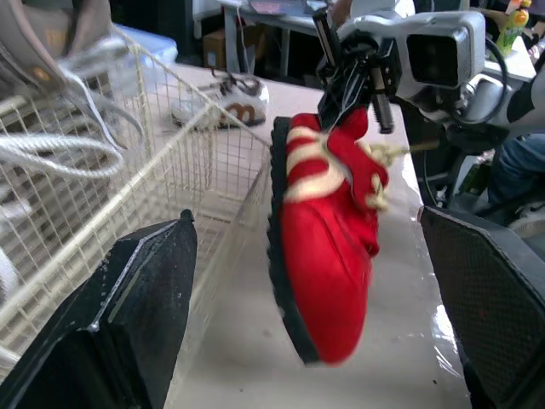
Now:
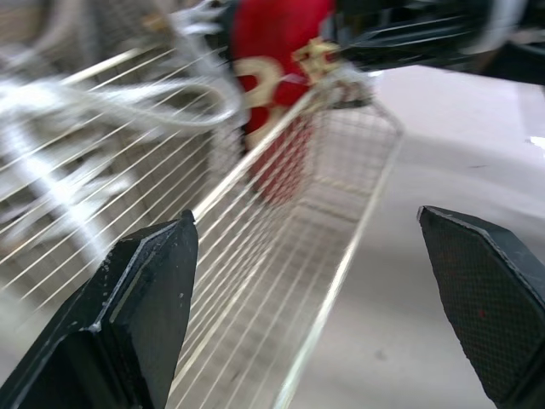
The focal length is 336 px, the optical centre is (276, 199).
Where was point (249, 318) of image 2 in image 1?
hidden
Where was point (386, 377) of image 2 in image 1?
[268, 348]
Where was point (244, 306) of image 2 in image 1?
hidden
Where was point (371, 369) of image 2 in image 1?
[257, 344]
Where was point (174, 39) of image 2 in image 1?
[65, 83]
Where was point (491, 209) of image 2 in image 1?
hidden
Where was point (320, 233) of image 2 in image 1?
[216, 238]
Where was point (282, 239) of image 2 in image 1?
hidden
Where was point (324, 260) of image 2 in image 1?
[219, 261]
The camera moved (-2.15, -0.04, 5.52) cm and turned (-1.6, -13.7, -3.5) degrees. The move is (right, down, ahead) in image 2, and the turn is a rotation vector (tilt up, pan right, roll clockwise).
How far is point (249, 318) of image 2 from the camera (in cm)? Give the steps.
Match in image 1: hidden, so can't triangulate
Depth: about 25.3 cm
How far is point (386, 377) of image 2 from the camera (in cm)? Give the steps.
Match in image 1: (268, 348)
Lens distortion: small
With the camera's turn undone = (268, 348) rotated by (1.6, 13.7, 3.5) degrees = (340, 341)
Parallax in x = 340 - 386 = -46 px
Pixels from centre = 340 - 276 = 64 px
Depth = (focal length * move right - pixels from centre * move ahead) / parallax = (336 * (-2.15) - 64 * 5.52) / (-46) = (-722.4 - 353.28) / (-46) = -1075.68 / (-46) = 23.4 cm
